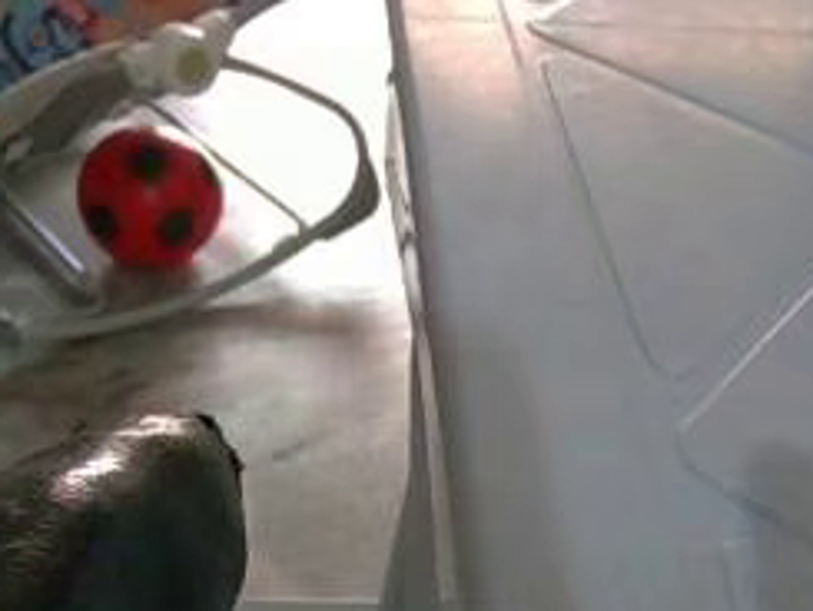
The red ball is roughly 0.14 m across.
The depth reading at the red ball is 1.31 m.
